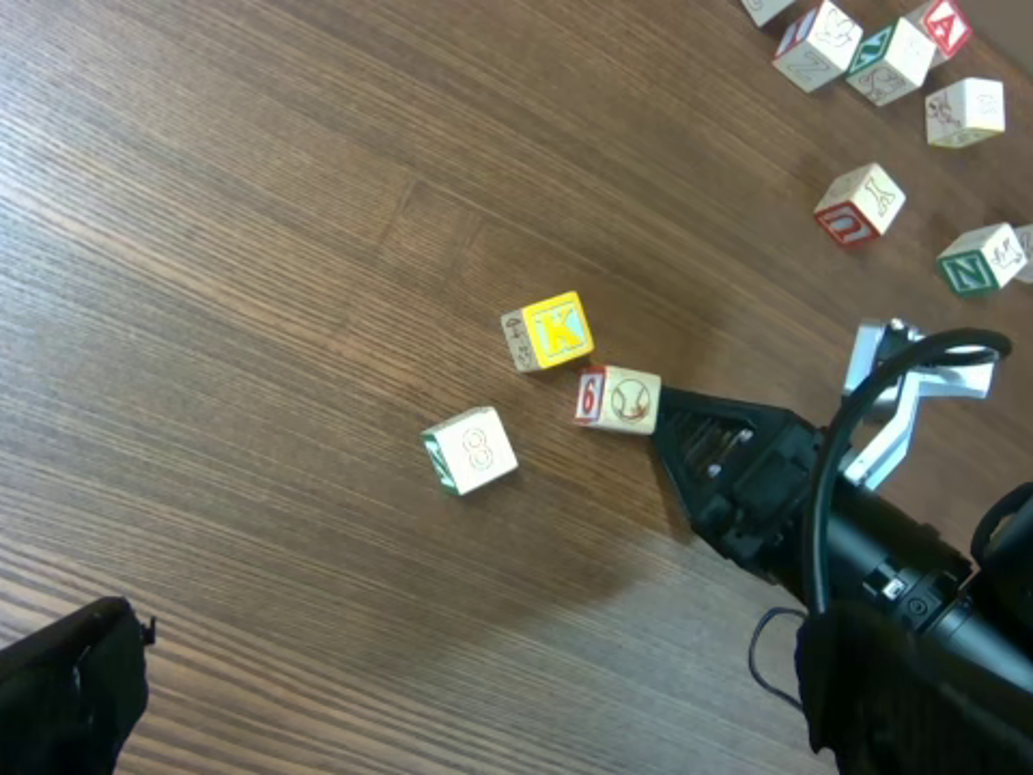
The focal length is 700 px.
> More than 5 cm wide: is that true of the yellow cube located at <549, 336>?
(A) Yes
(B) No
B
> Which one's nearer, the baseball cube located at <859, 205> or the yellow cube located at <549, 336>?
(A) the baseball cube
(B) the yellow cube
B
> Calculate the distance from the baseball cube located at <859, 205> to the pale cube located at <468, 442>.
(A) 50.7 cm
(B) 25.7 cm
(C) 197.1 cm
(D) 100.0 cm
B
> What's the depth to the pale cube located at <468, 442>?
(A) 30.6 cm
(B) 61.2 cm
A
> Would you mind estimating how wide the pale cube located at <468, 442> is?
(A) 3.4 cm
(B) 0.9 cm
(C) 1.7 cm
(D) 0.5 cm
A
